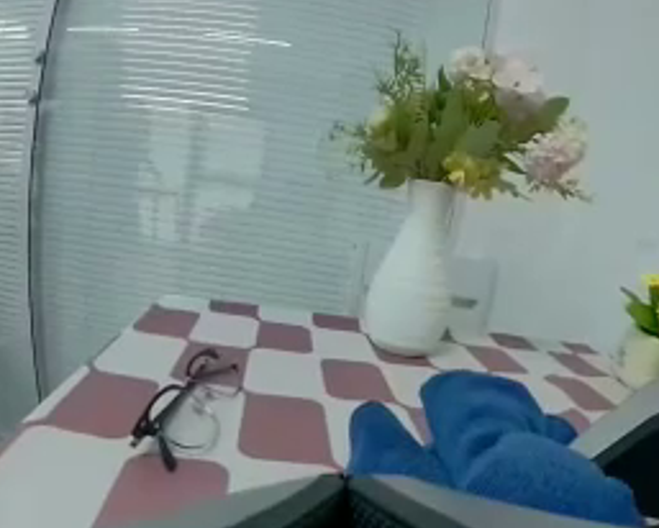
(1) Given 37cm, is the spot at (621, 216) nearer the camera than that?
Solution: no
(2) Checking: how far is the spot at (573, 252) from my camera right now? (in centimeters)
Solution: 80.9cm
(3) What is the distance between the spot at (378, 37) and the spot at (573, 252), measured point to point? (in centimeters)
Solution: 68.5cm
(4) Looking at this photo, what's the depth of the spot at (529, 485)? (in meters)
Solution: 0.107m
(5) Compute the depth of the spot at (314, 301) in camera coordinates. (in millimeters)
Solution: 968mm
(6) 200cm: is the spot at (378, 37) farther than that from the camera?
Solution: no
